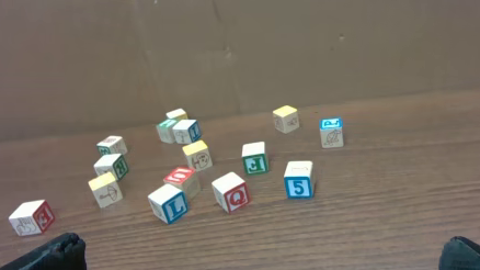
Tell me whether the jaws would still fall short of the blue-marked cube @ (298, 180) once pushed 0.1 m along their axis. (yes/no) Yes.
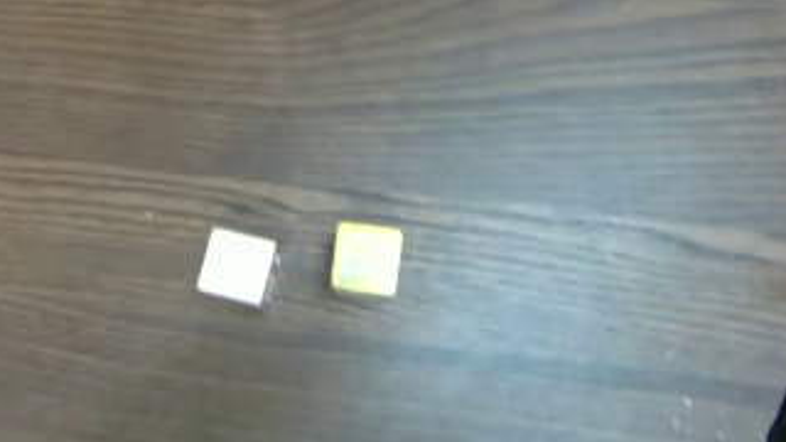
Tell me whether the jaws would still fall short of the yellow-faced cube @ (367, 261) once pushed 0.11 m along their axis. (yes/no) Yes.
